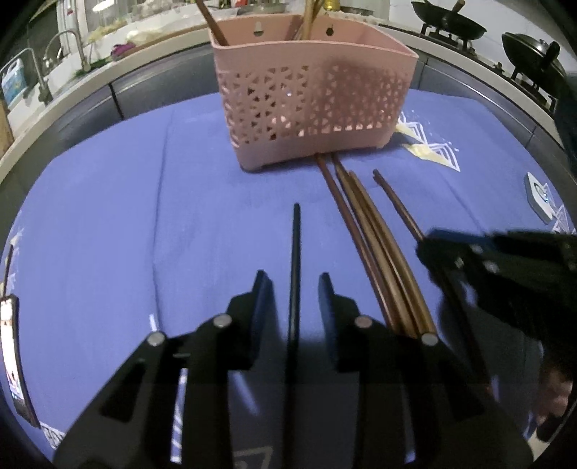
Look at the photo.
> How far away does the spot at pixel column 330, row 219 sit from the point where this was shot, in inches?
6.1
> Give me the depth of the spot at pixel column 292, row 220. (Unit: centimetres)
15.5
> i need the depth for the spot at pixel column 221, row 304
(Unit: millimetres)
121
